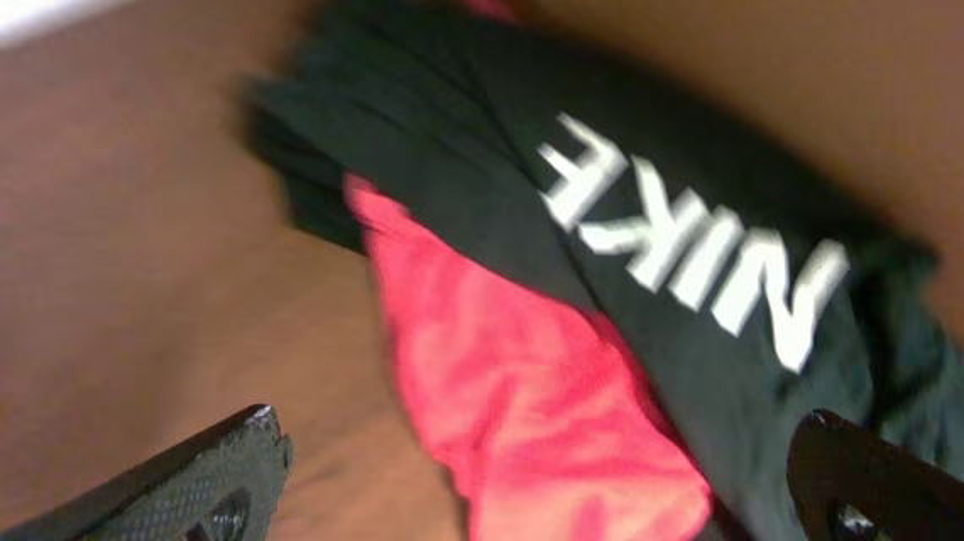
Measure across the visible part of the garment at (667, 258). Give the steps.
True size ≈ 51.0 cm
Endpoints: (332, 0), (932, 463)
Apparent size = √((932 − 332)² + (463 − 0)²) = 758 px
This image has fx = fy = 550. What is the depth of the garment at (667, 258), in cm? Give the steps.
Depth = focal length × true size ÷ apparent size = 550 × 51.0 ÷ 758 = 37.0 cm
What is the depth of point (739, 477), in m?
0.32
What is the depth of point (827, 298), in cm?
34.8
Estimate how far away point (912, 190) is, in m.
0.37
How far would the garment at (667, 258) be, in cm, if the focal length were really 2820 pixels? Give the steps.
Depth = focal length × true size ÷ apparent size = 2820 × 51.0 ÷ 758 = 189.7 cm
